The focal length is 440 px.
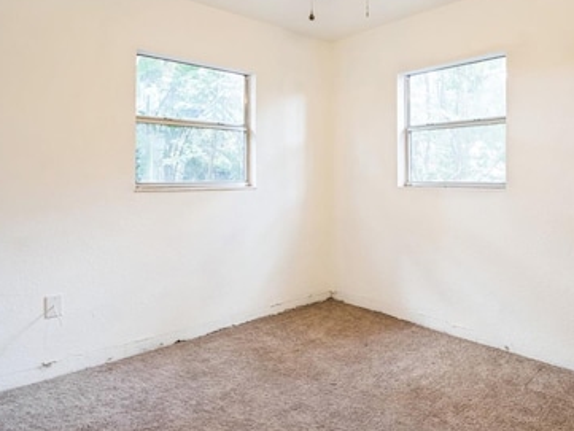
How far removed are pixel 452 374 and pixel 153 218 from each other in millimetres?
2147

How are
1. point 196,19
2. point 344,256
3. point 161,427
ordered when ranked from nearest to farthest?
point 161,427, point 196,19, point 344,256

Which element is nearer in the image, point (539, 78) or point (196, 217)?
point (539, 78)

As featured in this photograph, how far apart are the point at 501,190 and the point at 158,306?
2.43 metres

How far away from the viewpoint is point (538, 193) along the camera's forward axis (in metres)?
2.52

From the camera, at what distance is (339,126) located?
3.96 metres

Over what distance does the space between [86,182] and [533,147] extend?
9.04 feet

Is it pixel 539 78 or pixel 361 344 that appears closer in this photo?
pixel 539 78

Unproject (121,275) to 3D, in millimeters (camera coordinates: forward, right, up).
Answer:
(3048, -1018, -372)

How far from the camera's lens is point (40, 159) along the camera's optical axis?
2.73 m

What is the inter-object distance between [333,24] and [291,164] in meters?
1.21

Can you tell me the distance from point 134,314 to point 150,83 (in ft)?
5.01

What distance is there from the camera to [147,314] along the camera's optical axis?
10.4ft

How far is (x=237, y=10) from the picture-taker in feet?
10.8

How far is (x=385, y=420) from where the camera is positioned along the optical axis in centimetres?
210

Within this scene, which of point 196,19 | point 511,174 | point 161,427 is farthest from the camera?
point 196,19

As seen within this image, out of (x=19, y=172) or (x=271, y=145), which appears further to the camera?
(x=271, y=145)

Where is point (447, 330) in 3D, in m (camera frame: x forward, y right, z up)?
(3.13, 1.18, -0.84)

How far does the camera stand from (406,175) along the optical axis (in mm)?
3449

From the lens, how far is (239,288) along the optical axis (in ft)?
11.7

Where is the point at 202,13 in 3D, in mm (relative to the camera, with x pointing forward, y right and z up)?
(3219, -584, 1459)

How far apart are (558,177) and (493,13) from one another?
3.88 feet

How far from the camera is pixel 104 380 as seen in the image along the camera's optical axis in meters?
2.76
